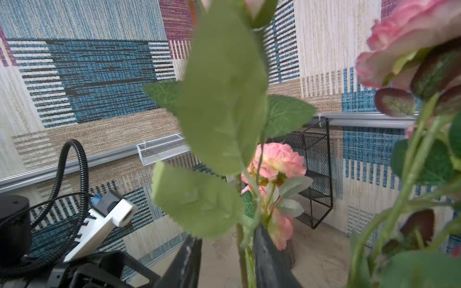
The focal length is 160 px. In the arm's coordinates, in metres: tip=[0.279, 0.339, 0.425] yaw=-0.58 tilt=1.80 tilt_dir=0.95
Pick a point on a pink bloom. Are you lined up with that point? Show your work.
Pink bloom: pixel (415, 19)
Spot straight below the gripper: (226, 234)
Offset right in the image ~ 0.114 m
Offset up in the image ~ 0.012 m
Image right, in the arm's axes = (cos(yaw), sin(yaw)) = (cos(-0.58), sin(-0.58)) = (0.836, -0.548)
Image up, in the arm's axes = (-sin(yaw), cos(yaw)) = (0.548, 0.836)
Move = offset right * image right + offset up * image up = 0.114 * (0.836, -0.548) + 0.012 * (0.548, 0.836) = (0.102, -0.052) m
New position = tip + move = (0.279, 0.339) + (0.102, -0.052) = (0.381, 0.287) m
Length of the move = sqrt(0.102**2 + (-0.052)**2) = 0.114 m
Lined up (within 0.02 m)? 0.114 >= 0.02, so no
